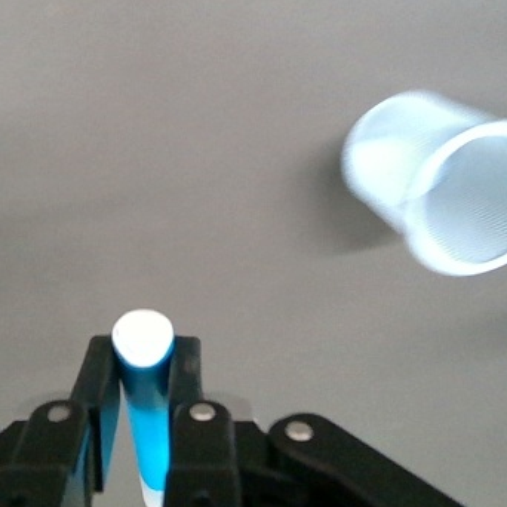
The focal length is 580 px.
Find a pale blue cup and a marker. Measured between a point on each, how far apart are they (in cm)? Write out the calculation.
Pale blue cup: at (460, 199), depth: about 38.4 cm
Marker: at (144, 356), depth: about 13.8 cm
Offset in the image plane: about 20.4 cm
Depth offset = 38.4 - 13.8 = 24.6 cm
Straight-line distance = sqrt(offset in the image plane^2 + depth offset^2) = sqrt(20.4^2 + 24.6^2) = 32.0 cm
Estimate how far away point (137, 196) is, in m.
0.385
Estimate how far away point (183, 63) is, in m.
0.359
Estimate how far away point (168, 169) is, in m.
0.382
